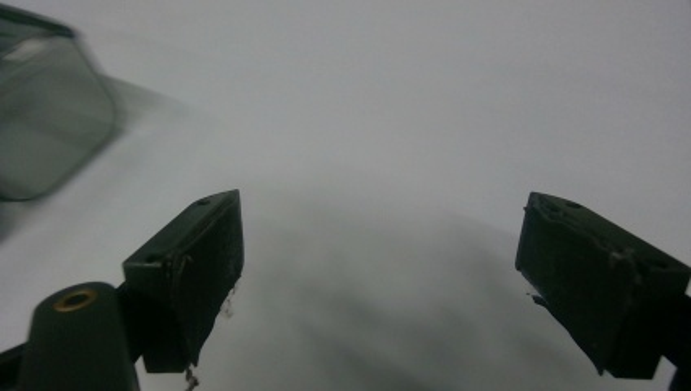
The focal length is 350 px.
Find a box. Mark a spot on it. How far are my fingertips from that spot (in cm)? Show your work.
Where the fingertips would meet: at (372, 222), depth ≈ 11.2 cm
Box: at (39, 114), depth ≈ 13.5 cm
Forward = object depth - fingertip depth = 13.5 - 11.2 = 2.3 cm
Right of the fingertips ≈ -12.6 cm
Down from the fingertips ≈ -4.0 cm
Distance = √(forward² + right² + down²) = √(2.3² + (-12.6)² + (-4.0)²) = 13.4 cm
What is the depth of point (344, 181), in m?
0.153
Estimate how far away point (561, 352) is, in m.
0.113
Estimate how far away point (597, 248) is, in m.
0.069
